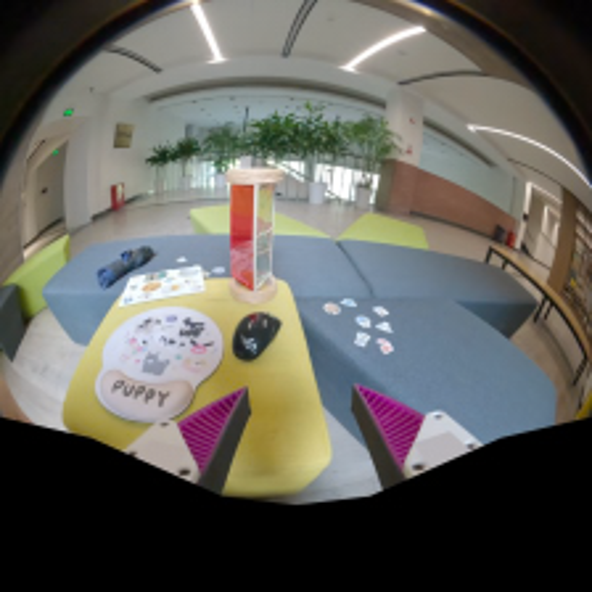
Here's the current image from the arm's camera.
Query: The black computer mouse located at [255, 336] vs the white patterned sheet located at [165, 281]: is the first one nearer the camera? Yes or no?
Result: Yes.
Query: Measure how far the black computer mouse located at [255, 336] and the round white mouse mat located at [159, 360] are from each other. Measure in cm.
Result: Roughly 15.6 cm.
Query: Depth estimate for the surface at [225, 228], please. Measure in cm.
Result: It's about 102.1 cm away.
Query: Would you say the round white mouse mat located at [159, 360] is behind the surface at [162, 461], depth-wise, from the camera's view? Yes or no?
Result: Yes.
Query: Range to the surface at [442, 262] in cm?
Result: The depth is 94.4 cm.
